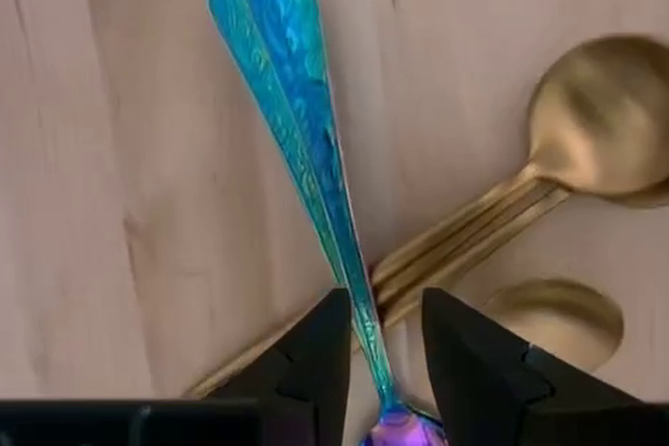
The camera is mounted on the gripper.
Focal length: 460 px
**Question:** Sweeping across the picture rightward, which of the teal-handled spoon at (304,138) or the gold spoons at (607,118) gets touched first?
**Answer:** The teal-handled spoon.

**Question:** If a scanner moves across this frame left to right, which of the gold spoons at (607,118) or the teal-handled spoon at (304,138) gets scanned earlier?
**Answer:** The teal-handled spoon.

